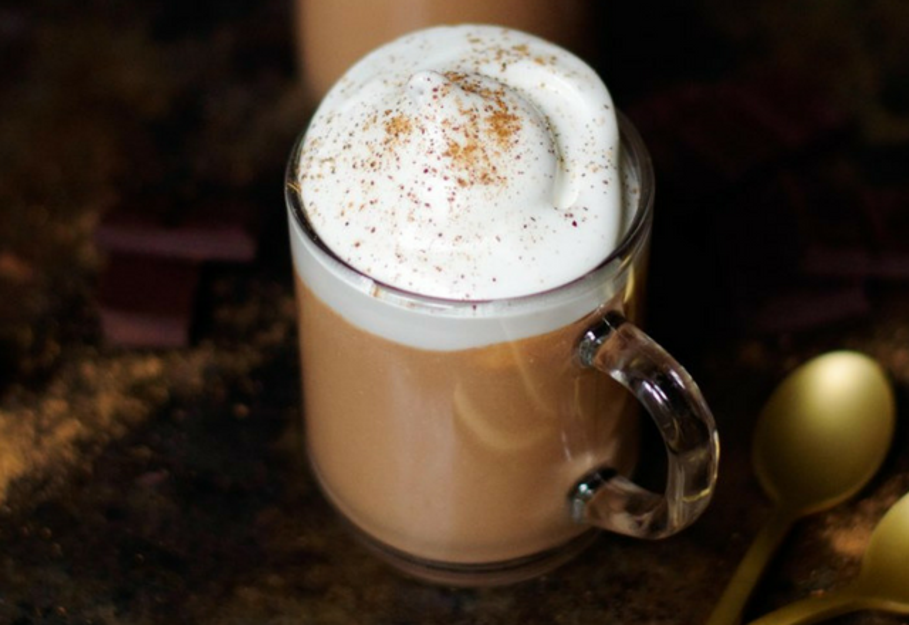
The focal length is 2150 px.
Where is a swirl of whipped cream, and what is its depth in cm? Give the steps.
Position in the image: (465, 166)
Edge pixels: (300, 161), (618, 169)
Size in pixels = √((618 - 300)² + (169 - 161)²) = 318 px
Actual size ≈ 6.9 cm
Depth = focal length × actual size / size in pixels = 2150 × 6.9 / 318 = 46.7 cm
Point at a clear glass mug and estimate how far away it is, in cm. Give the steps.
Position in the image: (496, 408)
Edge pixels: (304, 387), (717, 442)
Size in pixels = √((717 - 304)² + (442 - 387)²) = 417 px
Actual size ≈ 9.4 cm
Depth = focal length × actual size / size in pixels = 2150 × 9.4 / 417 = 48.5 cm
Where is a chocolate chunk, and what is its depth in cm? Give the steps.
Position in the image: (179, 237)
Edge pixels: (95, 232), (254, 243)
Size in pixels = √((254 - 95)² + (243 - 232)²) = 159 px
Actual size ≈ 4.2 cm
Depth = focal length × actual size / size in pixels = 2150 × 4.2 / 159 = 56.8 cm
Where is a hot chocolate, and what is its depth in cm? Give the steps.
Position in the image: (483, 307)
Edge pixels: (436, 30), (526, 571)
Size in pixels = √((526 - 436)² + (571 - 30)²) = 548 px
Actual size ≈ 12.1 cm
Depth = focal length × actual size / size in pixels = 2150 × 12.1 / 548 = 47.5 cm
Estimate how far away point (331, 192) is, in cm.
47.5
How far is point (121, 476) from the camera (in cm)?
53.1
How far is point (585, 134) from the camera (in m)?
0.48
